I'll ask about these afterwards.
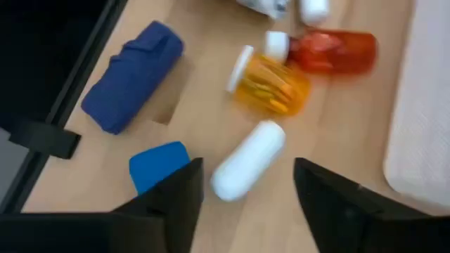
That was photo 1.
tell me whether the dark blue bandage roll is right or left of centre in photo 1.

left

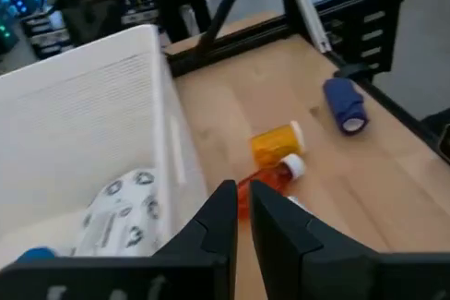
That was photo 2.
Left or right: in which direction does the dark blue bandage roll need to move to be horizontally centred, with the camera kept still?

left

